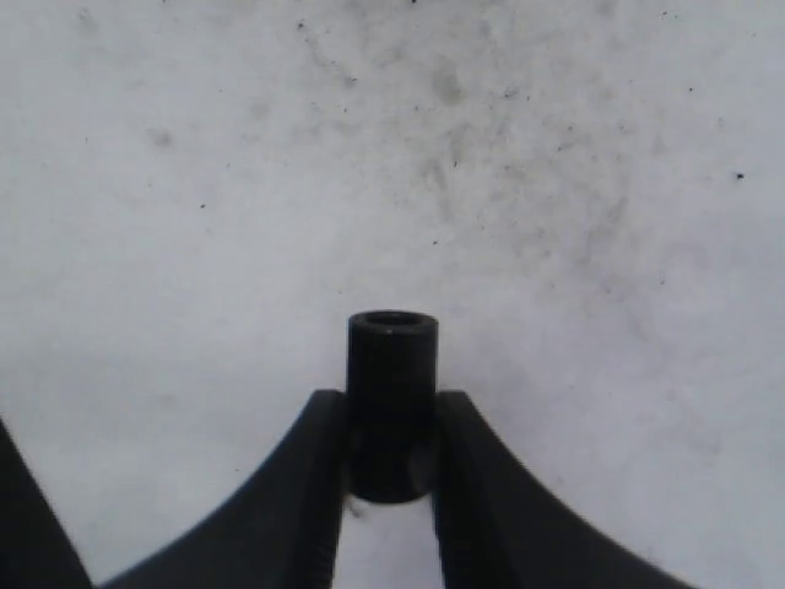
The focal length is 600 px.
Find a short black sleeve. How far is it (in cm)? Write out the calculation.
Position in the image: (393, 350)
Edge pixels: (388, 503), (393, 311)
Apparent size = √((393 − 388)² + (503 − 311)²) = 192 px
Real size ≈ 3.7 cm
Depth = focal length × real size / apparent size = 600 × 3.7 / 192 = 11.6 cm
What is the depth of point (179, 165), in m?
0.274
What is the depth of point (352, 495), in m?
0.114
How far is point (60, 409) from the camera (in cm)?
27.6
